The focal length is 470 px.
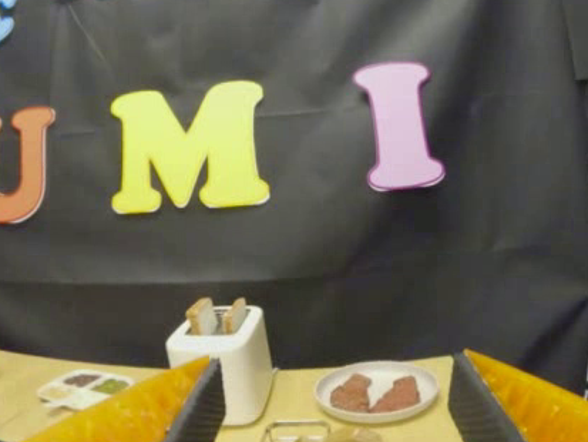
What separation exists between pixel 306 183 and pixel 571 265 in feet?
2.099

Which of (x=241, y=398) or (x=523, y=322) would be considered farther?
(x=523, y=322)

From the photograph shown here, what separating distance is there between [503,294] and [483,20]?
706mm

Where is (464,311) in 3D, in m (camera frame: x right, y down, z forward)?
(0.373, 0.233, 0.949)

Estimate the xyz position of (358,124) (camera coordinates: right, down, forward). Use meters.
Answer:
(0.132, -0.226, 0.928)

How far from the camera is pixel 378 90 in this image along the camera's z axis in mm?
915

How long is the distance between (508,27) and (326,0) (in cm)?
43.4

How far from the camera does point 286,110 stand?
3.130ft

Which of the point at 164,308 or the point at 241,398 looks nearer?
the point at 241,398

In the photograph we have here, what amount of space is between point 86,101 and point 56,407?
2.430 feet

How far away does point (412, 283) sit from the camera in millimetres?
953

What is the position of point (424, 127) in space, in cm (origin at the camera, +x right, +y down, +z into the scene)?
(27.1, -21.7, 90.7)

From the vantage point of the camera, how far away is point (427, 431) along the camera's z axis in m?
0.563

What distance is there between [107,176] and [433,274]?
757mm

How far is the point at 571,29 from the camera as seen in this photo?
2.766 ft

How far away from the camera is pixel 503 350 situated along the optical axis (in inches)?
37.15

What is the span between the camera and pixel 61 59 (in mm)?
951

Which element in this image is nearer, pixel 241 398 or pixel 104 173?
pixel 241 398

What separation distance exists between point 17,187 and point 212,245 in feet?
1.676

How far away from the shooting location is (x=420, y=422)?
1.938 ft

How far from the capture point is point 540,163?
0.898 m
